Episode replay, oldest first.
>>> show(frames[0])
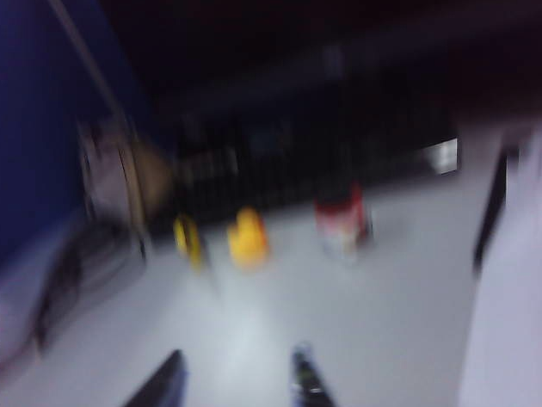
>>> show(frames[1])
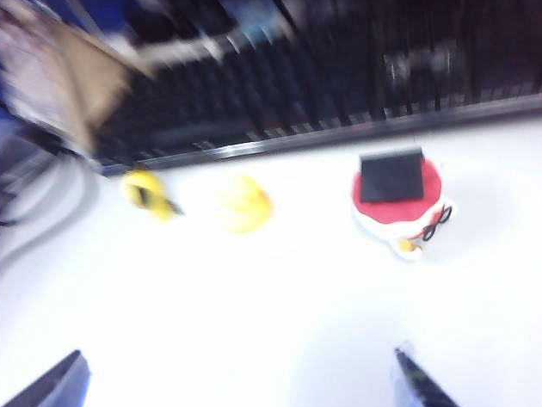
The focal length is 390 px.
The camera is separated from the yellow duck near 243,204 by 28 centimeters.
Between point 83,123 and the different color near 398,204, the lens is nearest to the different color near 398,204.
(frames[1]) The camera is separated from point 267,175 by 34 centimeters.
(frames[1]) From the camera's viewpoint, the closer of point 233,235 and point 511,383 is point 511,383.
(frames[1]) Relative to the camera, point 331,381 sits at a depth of 22 centimeters.
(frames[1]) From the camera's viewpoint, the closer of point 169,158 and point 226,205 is point 226,205.
